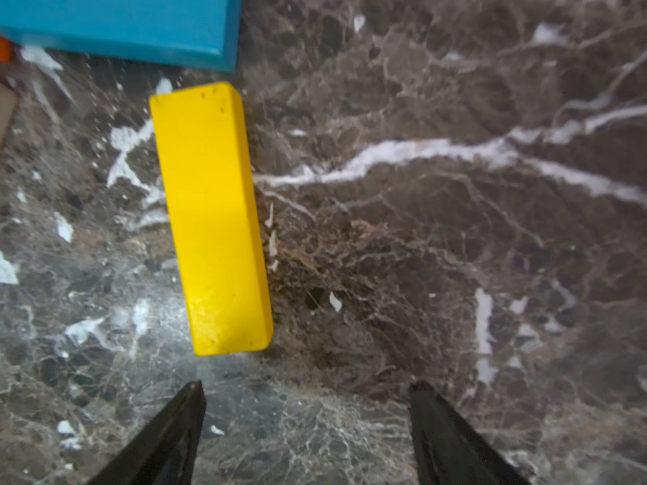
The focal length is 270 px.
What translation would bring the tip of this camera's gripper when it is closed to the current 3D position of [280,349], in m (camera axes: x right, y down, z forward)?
(-0.013, -0.007, 0.024)

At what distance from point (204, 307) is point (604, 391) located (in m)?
0.17

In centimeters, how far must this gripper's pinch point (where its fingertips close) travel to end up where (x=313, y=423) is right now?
3.9

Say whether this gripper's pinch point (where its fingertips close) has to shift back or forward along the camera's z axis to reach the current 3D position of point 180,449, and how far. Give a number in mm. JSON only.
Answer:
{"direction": "back", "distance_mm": 18}

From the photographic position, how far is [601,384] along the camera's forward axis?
121 mm

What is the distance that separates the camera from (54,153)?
0.11m

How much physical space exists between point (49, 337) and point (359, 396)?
0.15 m

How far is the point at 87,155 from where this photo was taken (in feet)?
0.35

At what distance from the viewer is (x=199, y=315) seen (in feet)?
0.33

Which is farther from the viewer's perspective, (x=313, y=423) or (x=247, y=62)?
(x=313, y=423)

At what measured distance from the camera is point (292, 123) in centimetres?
10.6

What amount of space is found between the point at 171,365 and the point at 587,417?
0.598ft

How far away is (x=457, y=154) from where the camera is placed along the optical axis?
10.8 centimetres

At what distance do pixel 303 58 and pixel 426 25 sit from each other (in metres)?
0.05

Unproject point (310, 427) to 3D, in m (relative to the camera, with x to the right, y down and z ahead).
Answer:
(-0.006, 0.079, 0.124)

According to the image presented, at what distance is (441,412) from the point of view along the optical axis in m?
0.08

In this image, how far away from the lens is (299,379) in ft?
0.40

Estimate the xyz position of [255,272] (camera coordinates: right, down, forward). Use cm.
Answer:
(-2.5, 1.0, 9.9)

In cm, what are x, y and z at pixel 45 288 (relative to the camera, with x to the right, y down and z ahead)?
(-12.7, 2.0, 11.5)

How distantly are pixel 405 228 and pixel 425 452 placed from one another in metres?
0.07

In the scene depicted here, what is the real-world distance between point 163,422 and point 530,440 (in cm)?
14.7

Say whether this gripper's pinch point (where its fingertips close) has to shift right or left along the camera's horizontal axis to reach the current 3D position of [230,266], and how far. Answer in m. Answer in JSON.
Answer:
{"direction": "left", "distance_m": 0.028}

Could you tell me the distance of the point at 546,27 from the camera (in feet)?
0.34
